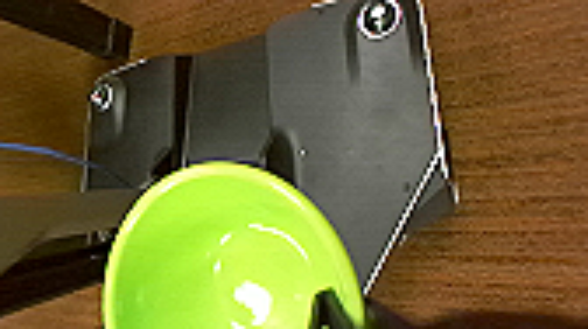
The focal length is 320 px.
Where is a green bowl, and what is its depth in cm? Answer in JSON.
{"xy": [229, 253], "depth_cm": 16.8}
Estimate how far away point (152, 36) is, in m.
0.90
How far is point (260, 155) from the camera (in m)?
0.44
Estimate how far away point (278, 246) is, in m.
0.16
